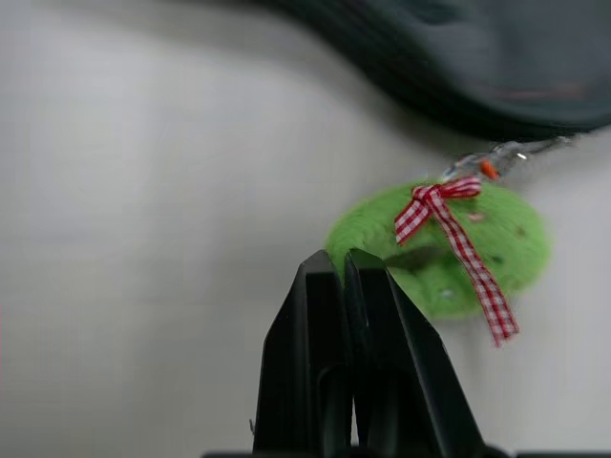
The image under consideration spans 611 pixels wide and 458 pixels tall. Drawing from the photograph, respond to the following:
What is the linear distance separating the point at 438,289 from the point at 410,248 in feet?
0.061

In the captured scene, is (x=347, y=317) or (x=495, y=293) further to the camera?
(x=495, y=293)

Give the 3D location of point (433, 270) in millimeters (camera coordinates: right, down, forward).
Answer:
(42, 13, 119)

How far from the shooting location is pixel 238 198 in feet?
0.429

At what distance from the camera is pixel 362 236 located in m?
0.103

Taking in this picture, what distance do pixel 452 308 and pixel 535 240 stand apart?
32 mm

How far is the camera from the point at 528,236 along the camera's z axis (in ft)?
0.364

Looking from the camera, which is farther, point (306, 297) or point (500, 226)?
point (500, 226)

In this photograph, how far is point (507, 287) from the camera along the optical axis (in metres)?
0.115

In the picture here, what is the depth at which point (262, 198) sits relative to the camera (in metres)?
0.133

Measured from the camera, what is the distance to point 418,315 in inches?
2.87

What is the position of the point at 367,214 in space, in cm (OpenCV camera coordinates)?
(1.9, -0.4, 10.8)

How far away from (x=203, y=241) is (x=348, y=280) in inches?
2.52

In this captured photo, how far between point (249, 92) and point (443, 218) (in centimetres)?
7.8

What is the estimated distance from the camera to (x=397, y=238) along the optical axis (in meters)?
0.109

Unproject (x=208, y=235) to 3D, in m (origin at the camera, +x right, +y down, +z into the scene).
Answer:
(-0.031, 0.002, 0.128)

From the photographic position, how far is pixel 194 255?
0.126m

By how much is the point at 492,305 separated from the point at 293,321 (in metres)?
0.073

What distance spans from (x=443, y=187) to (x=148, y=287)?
0.319ft

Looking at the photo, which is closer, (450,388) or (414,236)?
(450,388)

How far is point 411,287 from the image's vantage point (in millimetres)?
117
